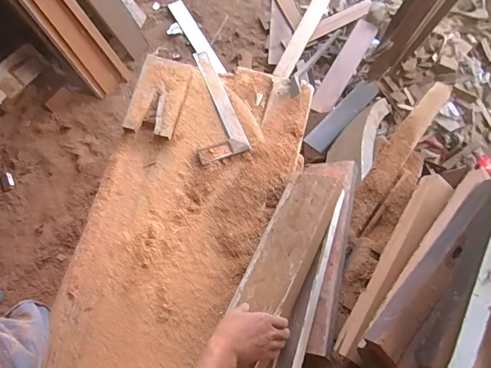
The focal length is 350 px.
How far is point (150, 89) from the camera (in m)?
0.83
